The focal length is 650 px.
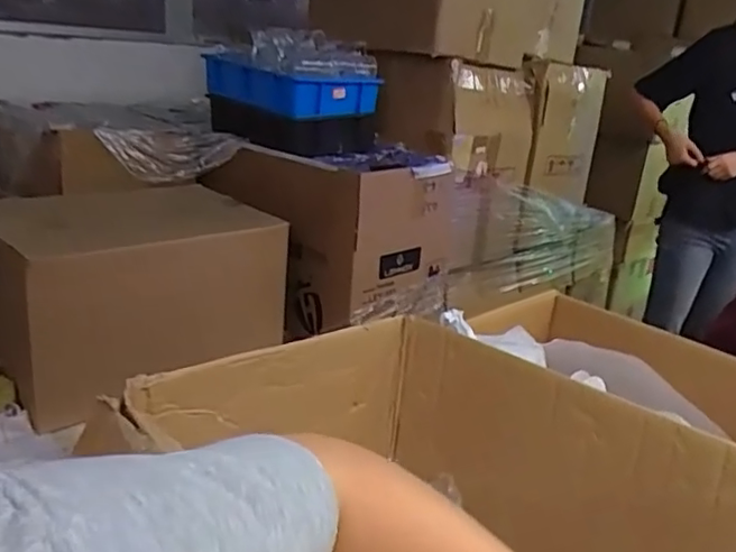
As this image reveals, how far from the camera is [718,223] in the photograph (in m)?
1.858

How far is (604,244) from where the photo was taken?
7.742 feet

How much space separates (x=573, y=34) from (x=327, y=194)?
1173 mm

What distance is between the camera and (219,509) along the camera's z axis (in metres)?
0.300

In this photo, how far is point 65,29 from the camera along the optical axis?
2.095 metres

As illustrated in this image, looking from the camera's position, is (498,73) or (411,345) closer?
(411,345)

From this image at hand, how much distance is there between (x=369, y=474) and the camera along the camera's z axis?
424 millimetres

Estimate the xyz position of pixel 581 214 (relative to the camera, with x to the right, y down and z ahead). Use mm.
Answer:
(717, -205, 2160)

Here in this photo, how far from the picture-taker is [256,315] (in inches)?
48.65

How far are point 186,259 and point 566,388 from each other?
760 mm

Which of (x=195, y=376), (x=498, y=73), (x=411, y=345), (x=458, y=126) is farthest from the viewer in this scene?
(x=498, y=73)

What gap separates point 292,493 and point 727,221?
1862 millimetres

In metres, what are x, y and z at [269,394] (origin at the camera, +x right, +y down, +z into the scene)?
(-0.103, 0.125, 0.697)

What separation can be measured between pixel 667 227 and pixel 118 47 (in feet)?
5.758

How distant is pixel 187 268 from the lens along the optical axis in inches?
46.81

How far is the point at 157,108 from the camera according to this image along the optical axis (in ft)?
6.591

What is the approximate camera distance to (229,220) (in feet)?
4.467

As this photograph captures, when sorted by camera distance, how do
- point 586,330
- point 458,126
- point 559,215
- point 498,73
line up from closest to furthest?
1. point 586,330
2. point 458,126
3. point 498,73
4. point 559,215

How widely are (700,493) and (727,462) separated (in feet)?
0.133

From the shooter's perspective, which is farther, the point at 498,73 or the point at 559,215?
the point at 559,215

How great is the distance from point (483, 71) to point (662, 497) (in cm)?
137.6

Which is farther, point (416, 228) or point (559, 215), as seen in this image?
point (559, 215)

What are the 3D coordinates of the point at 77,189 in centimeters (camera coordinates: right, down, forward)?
(-63.2, -19.0, 145.9)
